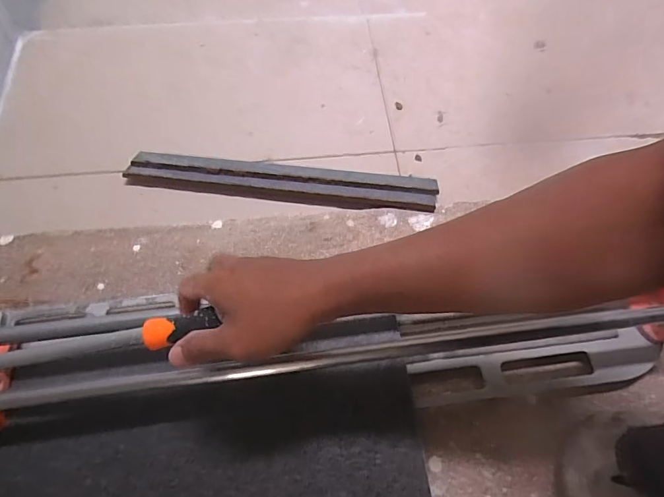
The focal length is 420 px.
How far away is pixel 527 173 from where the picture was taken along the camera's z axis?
572mm

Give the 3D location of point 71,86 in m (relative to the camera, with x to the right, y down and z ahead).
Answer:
(-0.370, -0.230, 0.593)

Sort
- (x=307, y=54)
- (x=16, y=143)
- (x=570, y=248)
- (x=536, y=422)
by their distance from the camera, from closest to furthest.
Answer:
(x=570, y=248)
(x=536, y=422)
(x=16, y=143)
(x=307, y=54)

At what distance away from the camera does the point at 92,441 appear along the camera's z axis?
0.376 meters

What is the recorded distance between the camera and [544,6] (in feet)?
2.466

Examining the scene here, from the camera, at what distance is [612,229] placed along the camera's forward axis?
0.800 feet

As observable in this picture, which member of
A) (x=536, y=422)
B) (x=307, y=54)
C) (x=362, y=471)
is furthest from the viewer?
(x=307, y=54)

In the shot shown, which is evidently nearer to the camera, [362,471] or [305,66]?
[362,471]

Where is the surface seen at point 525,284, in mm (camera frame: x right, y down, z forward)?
(121, 23, 261)

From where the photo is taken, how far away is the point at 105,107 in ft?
1.949

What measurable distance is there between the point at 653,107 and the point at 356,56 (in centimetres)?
45.1

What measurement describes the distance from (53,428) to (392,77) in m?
0.611

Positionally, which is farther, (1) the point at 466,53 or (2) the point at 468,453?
(1) the point at 466,53

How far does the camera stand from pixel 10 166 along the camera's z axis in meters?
0.555

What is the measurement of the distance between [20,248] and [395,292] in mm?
467

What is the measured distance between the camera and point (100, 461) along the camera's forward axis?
1.217ft

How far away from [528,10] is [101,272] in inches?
31.74

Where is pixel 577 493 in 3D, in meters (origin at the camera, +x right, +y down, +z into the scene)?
(0.209, 0.209, 0.355)

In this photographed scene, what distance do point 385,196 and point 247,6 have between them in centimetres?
47.9

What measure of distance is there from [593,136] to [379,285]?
0.522 meters

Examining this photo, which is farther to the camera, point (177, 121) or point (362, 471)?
point (177, 121)

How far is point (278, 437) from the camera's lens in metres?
0.382

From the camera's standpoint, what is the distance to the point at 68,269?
0.483 meters
